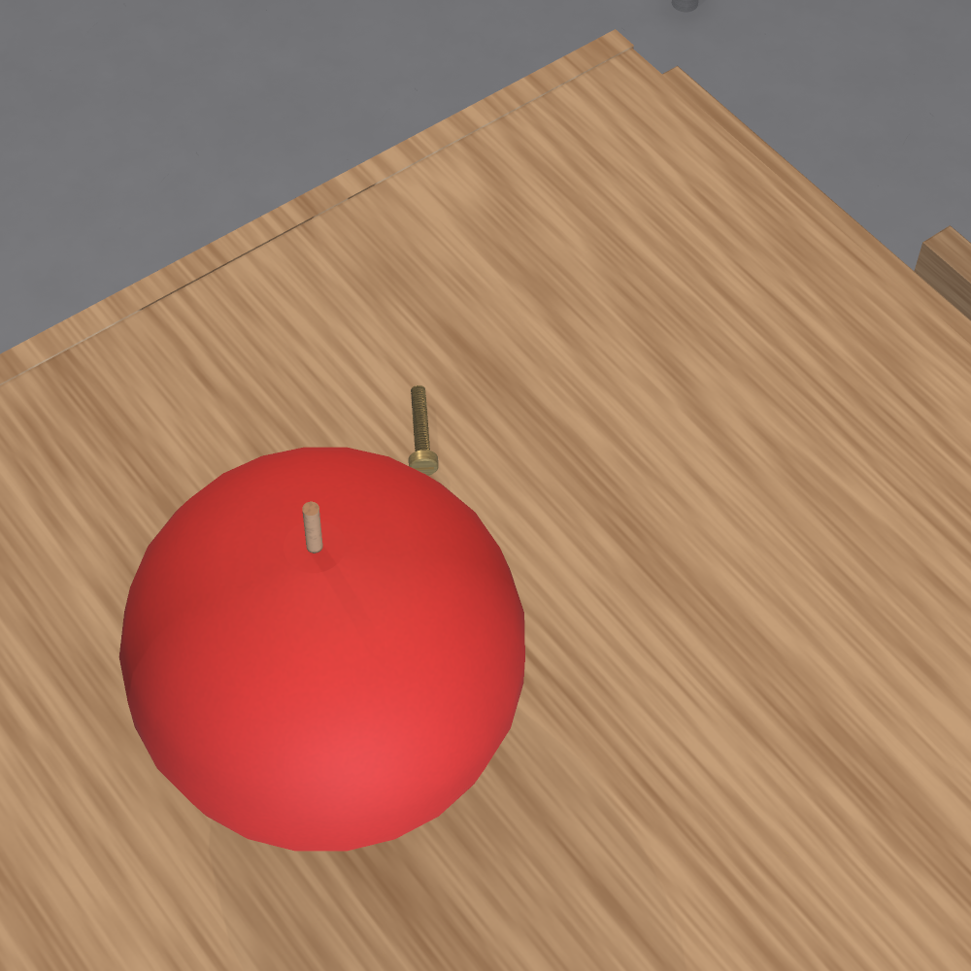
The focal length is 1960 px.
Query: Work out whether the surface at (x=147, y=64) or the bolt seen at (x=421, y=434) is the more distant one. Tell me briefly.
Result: The surface at (x=147, y=64), I'd say.
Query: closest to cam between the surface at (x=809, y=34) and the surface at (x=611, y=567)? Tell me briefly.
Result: It looks like the surface at (x=611, y=567) is nearer.
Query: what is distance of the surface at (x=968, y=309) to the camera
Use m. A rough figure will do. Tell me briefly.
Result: It's roughly 0.6 m from the lens.
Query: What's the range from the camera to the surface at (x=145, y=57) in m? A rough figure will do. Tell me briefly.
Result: 2.0 m.
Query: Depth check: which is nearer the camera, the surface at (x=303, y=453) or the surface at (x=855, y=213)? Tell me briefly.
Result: The surface at (x=303, y=453) is closer to the camera.
